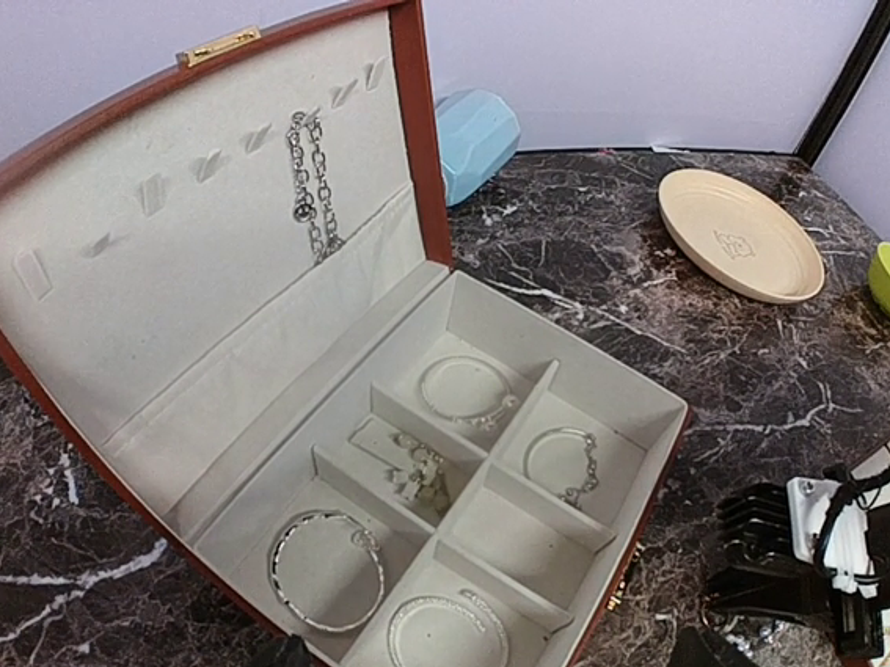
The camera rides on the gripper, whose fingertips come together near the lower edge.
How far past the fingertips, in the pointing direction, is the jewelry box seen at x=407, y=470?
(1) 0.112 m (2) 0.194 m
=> 2
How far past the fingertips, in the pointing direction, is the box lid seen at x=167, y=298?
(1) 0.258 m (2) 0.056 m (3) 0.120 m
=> 3
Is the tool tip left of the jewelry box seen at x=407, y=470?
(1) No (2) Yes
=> 1
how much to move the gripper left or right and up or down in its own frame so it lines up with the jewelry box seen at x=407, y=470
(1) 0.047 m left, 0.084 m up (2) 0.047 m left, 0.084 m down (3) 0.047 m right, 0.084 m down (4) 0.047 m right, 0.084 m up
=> 2
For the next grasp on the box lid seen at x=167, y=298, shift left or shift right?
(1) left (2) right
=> 1
